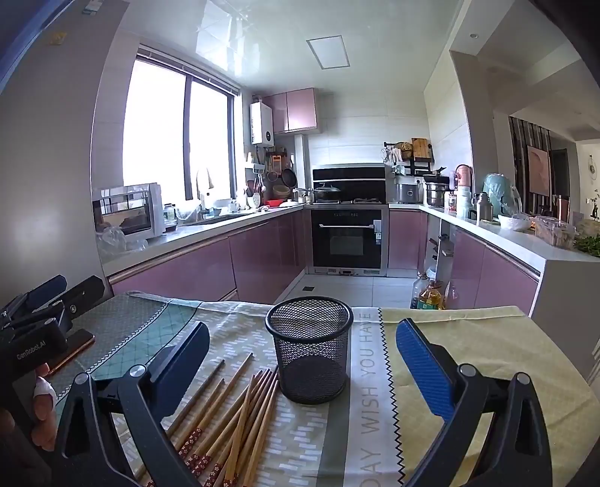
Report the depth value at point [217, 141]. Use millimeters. ~2051 millimeters
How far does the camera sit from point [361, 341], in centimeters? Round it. ~32 centimeters
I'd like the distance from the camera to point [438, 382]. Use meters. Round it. ~0.06 meters
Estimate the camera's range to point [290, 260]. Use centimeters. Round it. ~218 centimeters
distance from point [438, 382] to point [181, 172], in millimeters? ~2016 millimeters
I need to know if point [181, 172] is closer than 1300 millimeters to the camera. no
